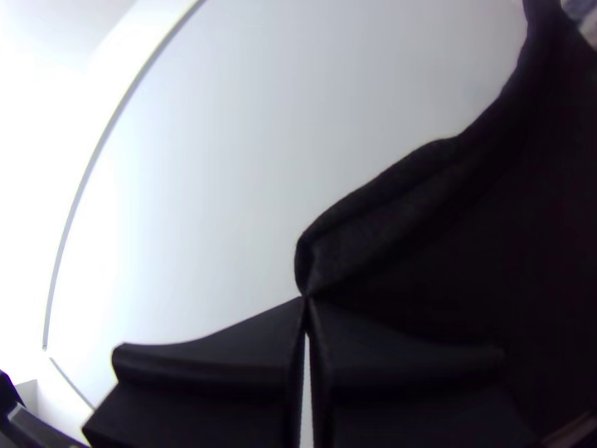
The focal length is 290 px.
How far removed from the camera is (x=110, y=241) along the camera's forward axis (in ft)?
2.188

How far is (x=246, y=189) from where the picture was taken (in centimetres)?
61.3

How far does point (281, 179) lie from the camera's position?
602mm

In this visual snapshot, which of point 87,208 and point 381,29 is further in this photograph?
point 87,208

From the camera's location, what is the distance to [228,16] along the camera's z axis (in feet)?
2.290

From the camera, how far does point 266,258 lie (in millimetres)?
587

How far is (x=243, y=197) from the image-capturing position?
0.612m

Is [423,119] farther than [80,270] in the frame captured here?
No

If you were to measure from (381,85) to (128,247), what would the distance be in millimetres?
745

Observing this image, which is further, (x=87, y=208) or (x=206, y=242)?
(x=87, y=208)

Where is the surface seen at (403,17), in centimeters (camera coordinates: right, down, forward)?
(29.0, -58.6, 61.1)

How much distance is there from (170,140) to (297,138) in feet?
1.095

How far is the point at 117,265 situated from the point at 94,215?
181mm

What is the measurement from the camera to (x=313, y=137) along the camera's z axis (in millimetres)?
602

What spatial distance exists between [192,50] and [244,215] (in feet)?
1.795

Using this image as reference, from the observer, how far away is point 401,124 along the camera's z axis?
57.5cm

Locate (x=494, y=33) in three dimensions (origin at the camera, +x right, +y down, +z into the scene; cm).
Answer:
(58.4, -58.0, 56.3)

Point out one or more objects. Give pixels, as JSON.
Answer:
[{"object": "t-shirt", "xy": [508, 233]}]
